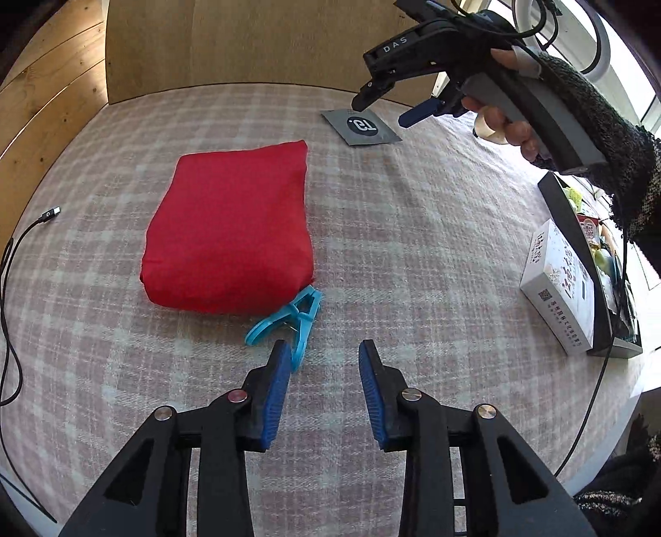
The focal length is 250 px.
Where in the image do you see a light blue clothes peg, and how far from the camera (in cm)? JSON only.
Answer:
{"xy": [288, 320], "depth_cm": 14.0}

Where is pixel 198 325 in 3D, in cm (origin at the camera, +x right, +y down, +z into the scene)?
(-7.6, 2.7, 13.5)

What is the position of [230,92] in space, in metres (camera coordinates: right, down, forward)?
(-0.131, -0.255, 0.257)

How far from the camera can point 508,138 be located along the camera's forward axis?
5.02 inches

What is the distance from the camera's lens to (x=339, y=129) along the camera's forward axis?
0.240m

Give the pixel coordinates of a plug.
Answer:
[47,215]

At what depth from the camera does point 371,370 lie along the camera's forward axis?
3.62 inches

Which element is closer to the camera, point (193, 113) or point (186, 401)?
point (186, 401)

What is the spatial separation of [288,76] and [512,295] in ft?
1.285

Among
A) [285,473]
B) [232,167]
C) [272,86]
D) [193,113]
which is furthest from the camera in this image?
[272,86]

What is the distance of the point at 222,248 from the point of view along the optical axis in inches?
4.58

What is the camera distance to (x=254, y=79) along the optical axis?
272 mm

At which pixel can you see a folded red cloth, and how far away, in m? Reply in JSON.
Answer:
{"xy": [231, 227], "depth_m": 0.120}

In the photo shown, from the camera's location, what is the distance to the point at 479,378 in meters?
0.152

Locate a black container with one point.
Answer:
(578, 231)

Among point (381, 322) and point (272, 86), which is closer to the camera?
point (381, 322)

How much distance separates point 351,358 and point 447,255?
0.119 metres

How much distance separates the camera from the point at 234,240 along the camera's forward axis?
0.387 ft

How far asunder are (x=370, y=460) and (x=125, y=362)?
6.24 inches

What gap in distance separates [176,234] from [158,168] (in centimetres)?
12.3

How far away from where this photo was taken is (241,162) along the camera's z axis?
0.137 metres
